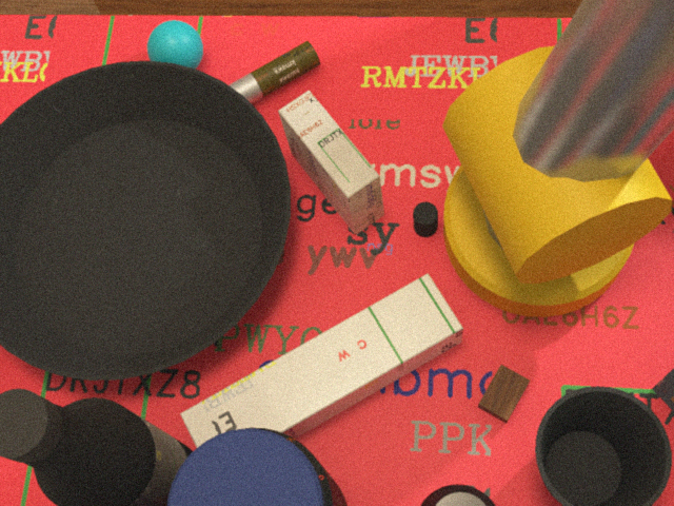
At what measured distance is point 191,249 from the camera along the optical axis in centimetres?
66.7

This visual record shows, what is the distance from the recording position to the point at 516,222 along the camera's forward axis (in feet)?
1.697

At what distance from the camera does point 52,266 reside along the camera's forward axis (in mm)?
673

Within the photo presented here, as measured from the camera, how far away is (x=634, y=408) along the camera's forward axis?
1.755 ft

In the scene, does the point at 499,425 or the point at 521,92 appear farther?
the point at 499,425

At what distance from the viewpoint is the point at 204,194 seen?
2.235ft

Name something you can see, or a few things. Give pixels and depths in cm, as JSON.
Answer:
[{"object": "box", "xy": [333, 162], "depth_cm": 60.9}, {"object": "ball", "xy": [176, 44], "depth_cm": 68.7}, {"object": "pan", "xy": [135, 218], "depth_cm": 68.0}]

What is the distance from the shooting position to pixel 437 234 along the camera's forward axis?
25.87 inches

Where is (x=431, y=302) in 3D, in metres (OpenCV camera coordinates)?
(0.062, 0.032, 0.601)

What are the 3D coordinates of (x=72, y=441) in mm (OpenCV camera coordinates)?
(-123, 87, 425)

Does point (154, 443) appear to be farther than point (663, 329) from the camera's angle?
No

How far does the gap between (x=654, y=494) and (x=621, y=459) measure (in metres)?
0.073

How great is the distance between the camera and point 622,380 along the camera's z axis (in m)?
0.609

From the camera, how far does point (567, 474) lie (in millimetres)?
587

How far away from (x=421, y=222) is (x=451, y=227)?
0.077 ft

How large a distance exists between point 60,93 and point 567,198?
1.274 feet

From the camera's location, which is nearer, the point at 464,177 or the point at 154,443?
the point at 154,443

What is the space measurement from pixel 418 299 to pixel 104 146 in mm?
276
